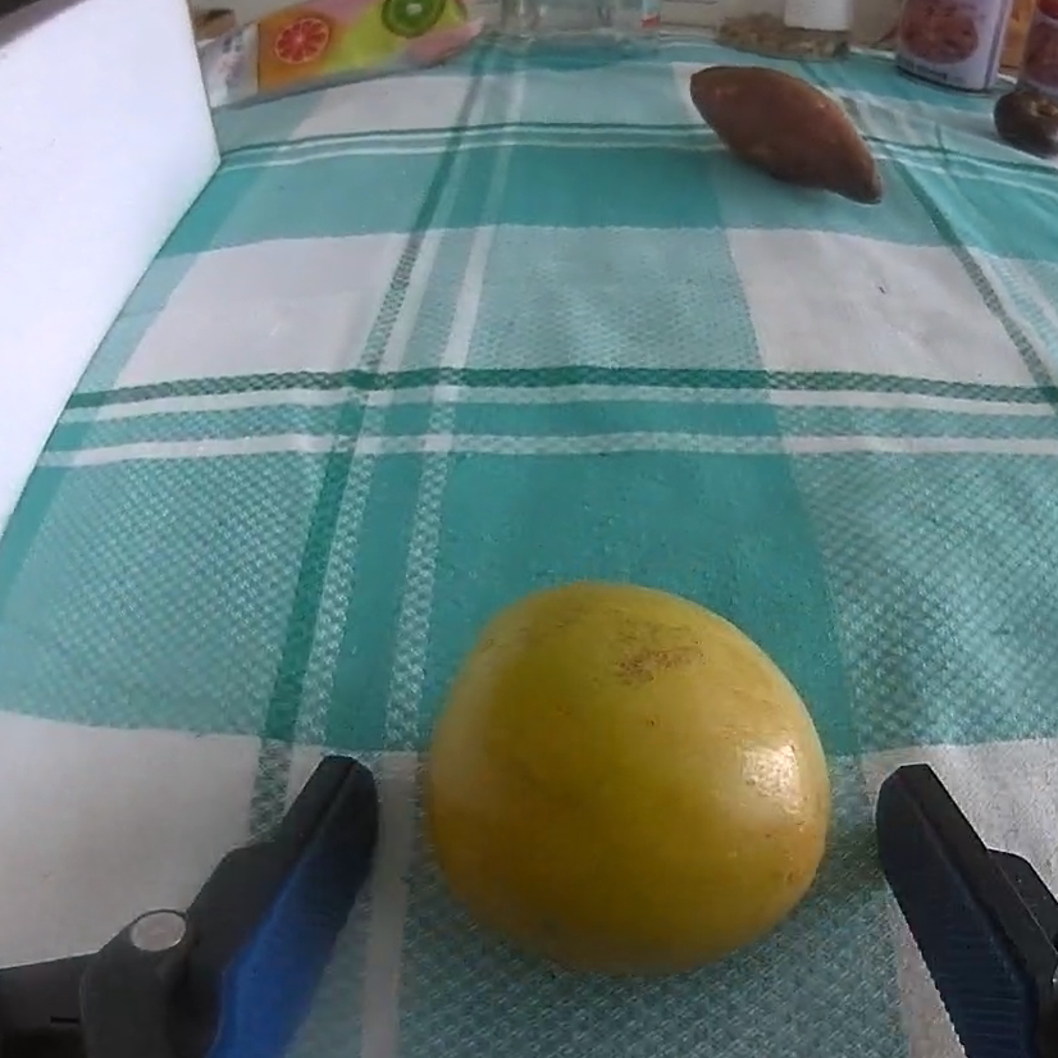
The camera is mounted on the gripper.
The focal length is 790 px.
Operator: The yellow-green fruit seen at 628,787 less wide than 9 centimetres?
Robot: yes
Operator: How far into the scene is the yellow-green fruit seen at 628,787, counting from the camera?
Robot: around 8.5 centimetres
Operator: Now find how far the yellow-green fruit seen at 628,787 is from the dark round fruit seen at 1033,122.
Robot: around 37.8 centimetres
